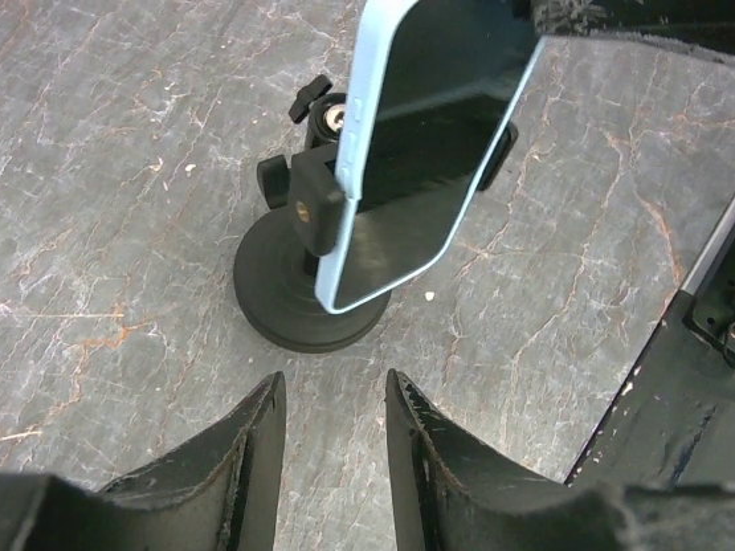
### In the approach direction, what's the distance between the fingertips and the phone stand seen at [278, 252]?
About 18.4 centimetres along the axis.

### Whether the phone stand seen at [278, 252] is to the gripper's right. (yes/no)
no

